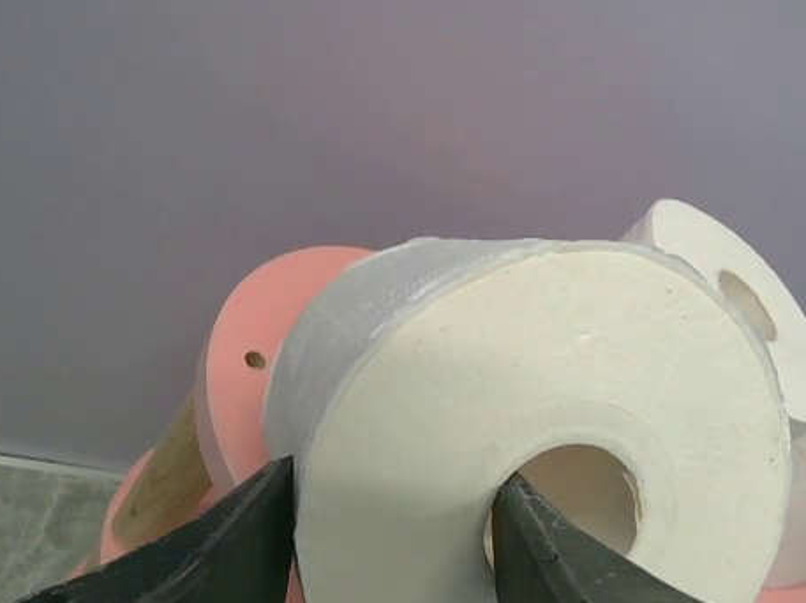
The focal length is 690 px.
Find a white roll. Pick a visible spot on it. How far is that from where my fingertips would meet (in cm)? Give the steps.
Where the fingertips would meet: pixel (395, 481), depth ≈ 14.9 cm
White roll: pixel (454, 360), depth ≈ 12.3 cm
Forward = object depth - fingertip depth = 12.3 - 14.9 = -2.6 cm
Right of the fingertips ≈ 1.1 cm
Down from the fingertips ≈ -2.5 cm
Straight-line distance = √(forward² + right² + down²) = √((-2.6)² + 1.1² + (-2.5)²) = 3.8 cm
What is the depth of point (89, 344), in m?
0.444
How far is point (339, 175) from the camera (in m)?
0.347
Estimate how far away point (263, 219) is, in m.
0.368
